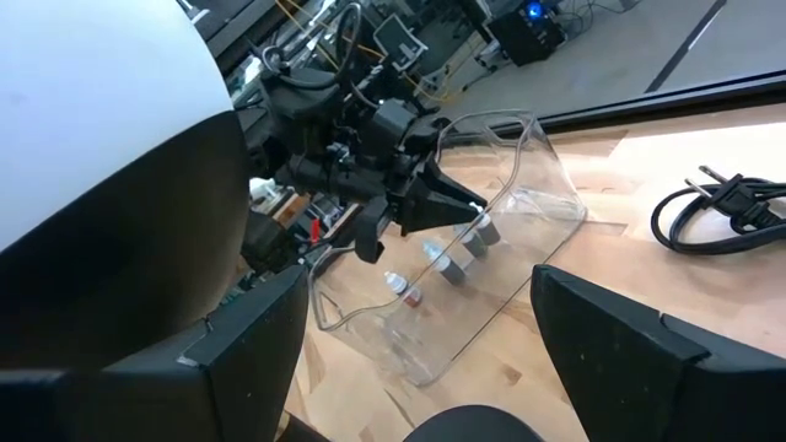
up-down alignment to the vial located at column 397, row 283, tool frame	Down by 7 inches.
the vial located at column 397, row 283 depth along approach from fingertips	12 inches.
